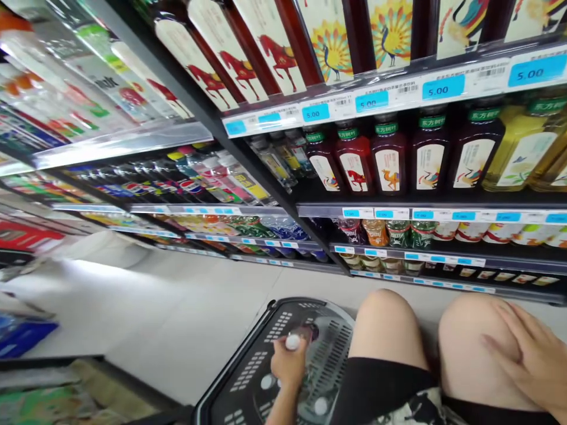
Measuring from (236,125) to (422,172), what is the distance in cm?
35.9

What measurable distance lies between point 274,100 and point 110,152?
0.502 meters

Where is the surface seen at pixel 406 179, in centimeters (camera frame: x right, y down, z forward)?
(26.7, -9.6, 35.6)

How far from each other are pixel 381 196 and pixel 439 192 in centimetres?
13.8

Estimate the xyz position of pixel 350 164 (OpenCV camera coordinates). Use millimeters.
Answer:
(141, -139, 379)

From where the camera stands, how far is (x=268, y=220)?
73.7 centimetres

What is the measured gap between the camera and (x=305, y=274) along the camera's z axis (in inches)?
47.86

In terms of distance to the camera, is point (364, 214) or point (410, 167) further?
point (364, 214)

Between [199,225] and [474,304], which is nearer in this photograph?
[474,304]

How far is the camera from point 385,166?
343 mm

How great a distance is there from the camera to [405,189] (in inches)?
15.06

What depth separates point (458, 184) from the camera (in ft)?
0.989

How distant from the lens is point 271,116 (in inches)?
11.96

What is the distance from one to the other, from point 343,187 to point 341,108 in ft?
0.854

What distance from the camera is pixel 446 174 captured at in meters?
0.307

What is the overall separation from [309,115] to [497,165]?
1.172 ft

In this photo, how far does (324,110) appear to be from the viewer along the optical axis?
9.91 inches

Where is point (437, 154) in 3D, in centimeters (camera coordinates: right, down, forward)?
(27.0, -14.1, 27.1)

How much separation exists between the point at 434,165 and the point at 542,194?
0.844 feet

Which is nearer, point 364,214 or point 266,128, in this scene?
point 266,128

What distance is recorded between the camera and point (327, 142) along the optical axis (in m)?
0.381
